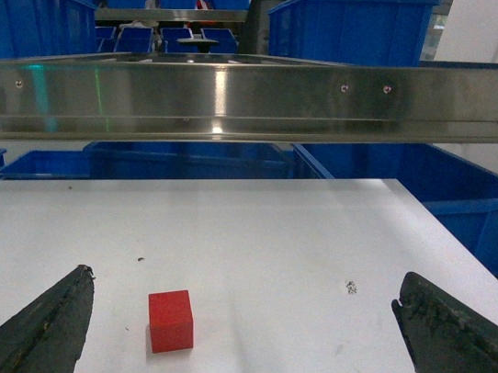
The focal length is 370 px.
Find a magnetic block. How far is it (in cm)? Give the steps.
Position in the image: (171, 320)
Endpoints: (167, 292), (174, 350)
Apparent span = sqrt((174 - 167)^2 + (350 - 292)^2) = 58 px
Physical span ≈ 4.6 cm
Distance = focal length * physical span / apparent span = 370 * 4.6 / 58 = 29.3 cm
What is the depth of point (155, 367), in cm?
29.3
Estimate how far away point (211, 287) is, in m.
0.372
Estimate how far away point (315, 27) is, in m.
0.876
